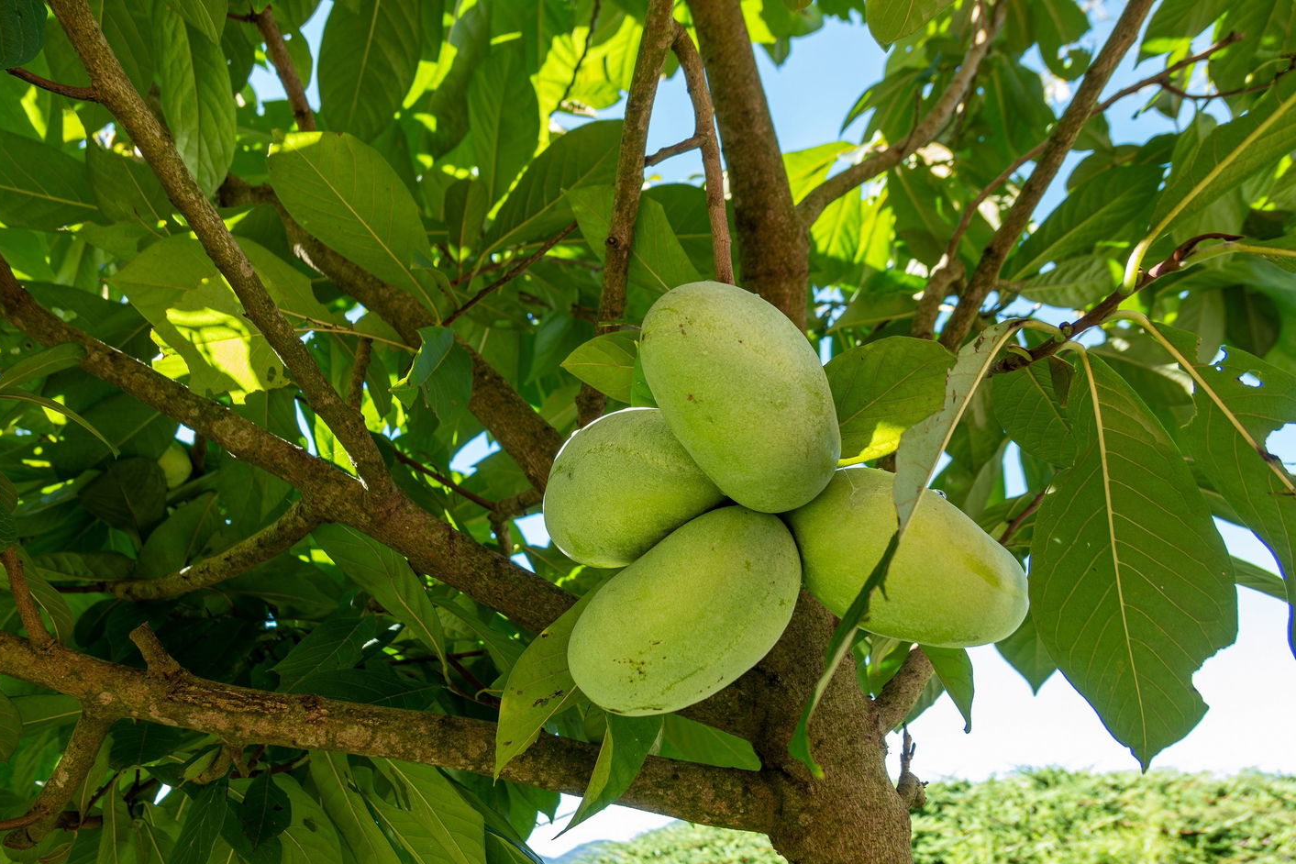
Looking at the large drooping leaf at (1131, 569), how wide is it?
(A) 8.4 cm
(B) 3.9 cm
A
Estimate depth: the thick tree trunk.
(A) 188.9 cm
(B) 63.9 cm
(C) 109.9 cm
B
Which is farther away in this picture, the green oval fruit at (922, 569) or the tree branch at (338, 725)?
(A) the tree branch
(B) the green oval fruit
A
Tell me how wide the green oval fruit at (922, 569) is.
(A) 9.6 cm
(B) 16.6 cm
(C) 5.6 cm
C
